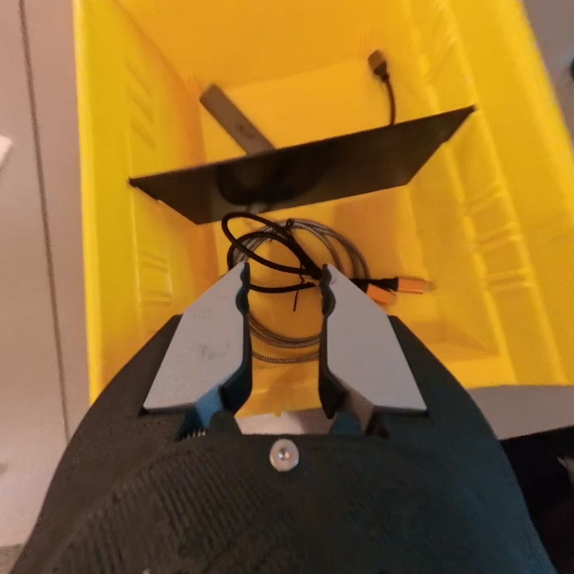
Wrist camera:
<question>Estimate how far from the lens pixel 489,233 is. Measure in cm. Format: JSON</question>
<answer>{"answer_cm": 12.8}</answer>
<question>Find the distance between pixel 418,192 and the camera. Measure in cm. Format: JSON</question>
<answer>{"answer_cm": 18.5}</answer>
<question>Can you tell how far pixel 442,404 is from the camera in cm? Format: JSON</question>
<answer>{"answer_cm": 6.3}</answer>
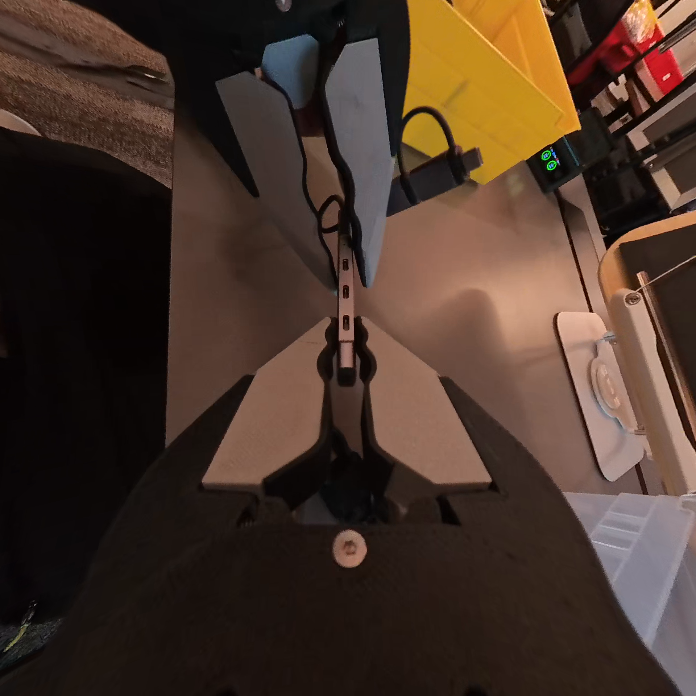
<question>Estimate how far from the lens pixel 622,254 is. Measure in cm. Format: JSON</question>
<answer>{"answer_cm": 31.2}</answer>
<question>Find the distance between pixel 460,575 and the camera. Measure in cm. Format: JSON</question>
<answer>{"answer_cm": 4.7}</answer>
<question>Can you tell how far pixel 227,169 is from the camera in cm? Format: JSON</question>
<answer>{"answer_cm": 19.9}</answer>
